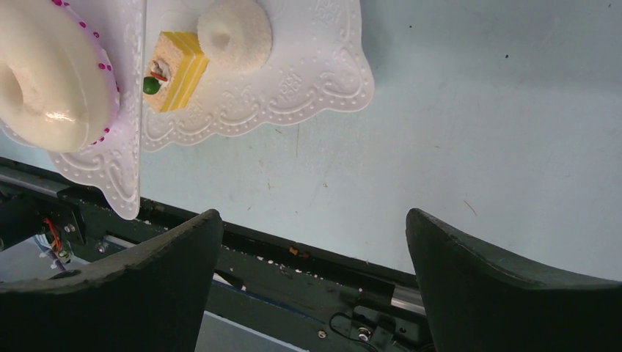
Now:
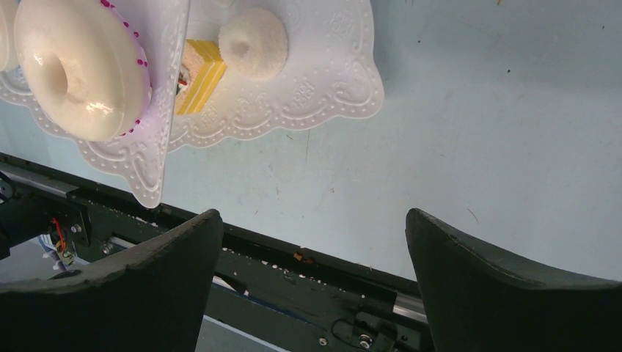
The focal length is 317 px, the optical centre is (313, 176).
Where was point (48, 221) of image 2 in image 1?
[40, 221]
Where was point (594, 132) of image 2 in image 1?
[597, 119]
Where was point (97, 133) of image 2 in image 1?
[63, 145]
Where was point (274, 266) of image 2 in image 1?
[270, 262]
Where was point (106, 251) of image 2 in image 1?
[102, 250]
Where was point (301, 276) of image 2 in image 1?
[298, 270]
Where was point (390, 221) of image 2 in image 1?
[385, 215]
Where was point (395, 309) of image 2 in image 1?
[393, 302]
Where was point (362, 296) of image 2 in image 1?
[359, 290]
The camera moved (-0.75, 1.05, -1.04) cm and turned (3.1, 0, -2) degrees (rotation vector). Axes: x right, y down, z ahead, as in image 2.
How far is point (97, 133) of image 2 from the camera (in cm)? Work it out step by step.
In image 1: (63, 145)
Lens distortion: small
Corrected for the turn = (63, 145) rotated by (-3.1, 0, 2) degrees = (65, 154)
Shift in x = 65 − 97 = -32 px
Pixels from centre = 65 − 313 = -248 px
Depth = (focal length × move right − pixels from centre × move ahead) / shift = (317 × (-0.75) − (-248) × (-1.04)) / (-32) = (-237.75 − 257.92) / (-32) = -495.67 / (-32) = 15.5 cm
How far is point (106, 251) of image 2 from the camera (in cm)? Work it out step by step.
In image 1: (102, 250)
Lens distortion: small
Corrected for the turn = (102, 250) rotated by (-3.1, 0, 2) degrees = (96, 261)
Shift in x = 96 − 106 = -10 px
Pixels from centre = 96 − 313 = -217 px
Depth = (focal length × move right − pixels from centre × move ahead) / shift = (317 × (-0.75) − (-217) × (-1.04)) / (-10) = (-237.75 − 225.68) / (-10) = -463.43 / (-10) = 46.3 cm
